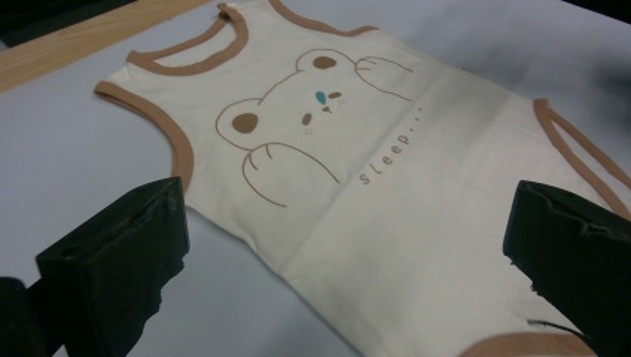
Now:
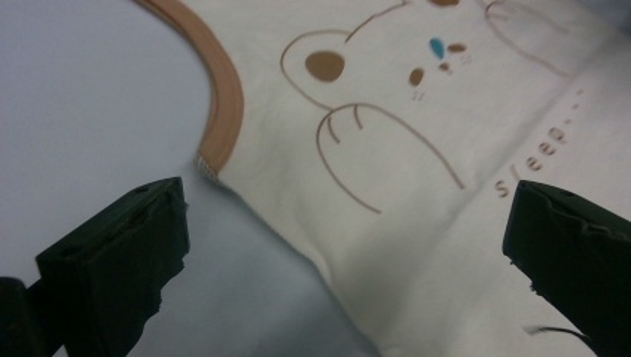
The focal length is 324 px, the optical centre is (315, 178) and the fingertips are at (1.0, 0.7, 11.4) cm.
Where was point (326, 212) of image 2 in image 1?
[251, 211]
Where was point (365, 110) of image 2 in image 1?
[273, 146]
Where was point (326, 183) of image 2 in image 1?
[250, 194]
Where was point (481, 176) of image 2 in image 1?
[350, 173]
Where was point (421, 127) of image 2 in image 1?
[311, 150]
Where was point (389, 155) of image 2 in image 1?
[290, 171]
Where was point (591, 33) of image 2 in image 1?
[428, 69]
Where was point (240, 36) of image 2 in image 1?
[186, 114]
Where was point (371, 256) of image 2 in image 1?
[280, 231]
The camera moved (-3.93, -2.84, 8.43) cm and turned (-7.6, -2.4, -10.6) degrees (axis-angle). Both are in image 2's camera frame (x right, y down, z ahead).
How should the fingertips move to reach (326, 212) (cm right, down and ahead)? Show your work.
Same point in image 1: (251, 211)
Lens distortion: small
Corrected for the turn = (251, 211) rotated by (7.6, 2.4, 10.6) degrees = (264, 157)
Disparity in x = 264 − 326 = -62 px
Pixels from centre = 264 − 315 = -51 px
Depth = (focal length × move right − pixels from centre × move ahead) / disparity = (324 × (-3.93) − (-51) × 8.43) / (-62) = (-1273.32 − (-429.93)) / (-62) = -843.39 / (-62) = 13.6 cm
Right of the camera = (x − centre x) × depth / focal length = (326 − 315) × 13.6 / 324 = 0.5 cm
Down from the camera = (y − centre y) × depth / focal length = (212 − 178) × 13.6 / 324 = 1.4 cm
From the fingertips = (right, down, depth) − fingertips = (0.5, 1.4, 13.6) − (1.0, 0.7, 11.4) = (-0.5, 0.7, 2.2) cm
Between the fingers? no
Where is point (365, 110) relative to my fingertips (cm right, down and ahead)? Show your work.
Same point in image 1: (273, 146)
Lens distortion: small
Corrected for the turn = (273, 146) rotated by (7.6, 2.4, 10.6) degrees = (297, 96)
Disparity in x = 297 − 365 = -68 px
Pixels from centre = 297 − 315 = -18 px
Depth = (focal length × move right − pixels from centre × move ahead) / disparity = (324 × (-3.93) − (-18) × 8.43) / (-68) = (-1273.32 − (-151.74)) / (-68) = -1121.58 / (-68) = 16.5 cm
Right of the camera = (x − centre x) × depth / focal length = (365 − 315) × 16.5 / 324 = 2.5 cm
Down from the camera = (y − centre y) × depth / focal length = (110 − 178) × 16.5 / 324 = -3.5 cm
From the fingertips = (right, down, depth) − fingertips = (2.5, -3.5, 16.5) − (1.0, 0.7, 11.4) = (1.5, -4.2, 5.1) cm
Between the fingers? no
